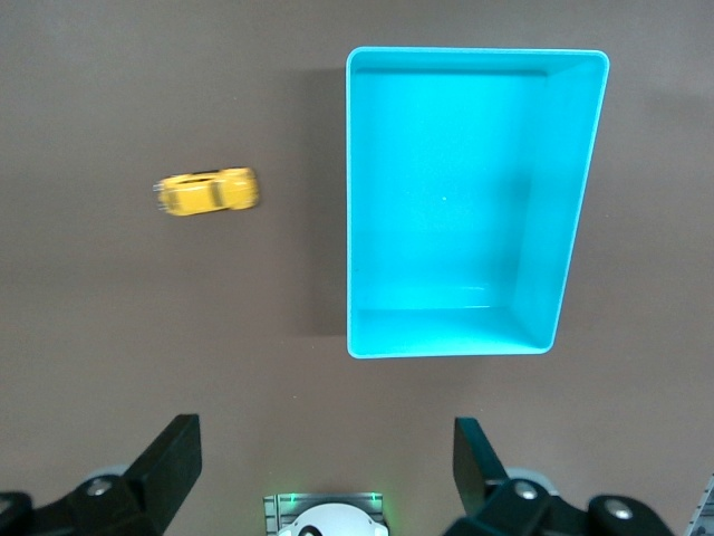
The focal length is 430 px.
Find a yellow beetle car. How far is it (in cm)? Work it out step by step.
Pixel: (208, 193)
Edges: (158, 199), (258, 186)
Size in the image = sqrt((258 - 158)^2 + (199 - 186)^2) = 101 px
Physical size ≈ 12.3 cm
Distance from the camera = focal length * physical size / size in the image = 430 * 12.3 / 101 = 52.4 cm
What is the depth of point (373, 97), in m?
0.49
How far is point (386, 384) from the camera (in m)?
0.63
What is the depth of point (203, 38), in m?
0.46
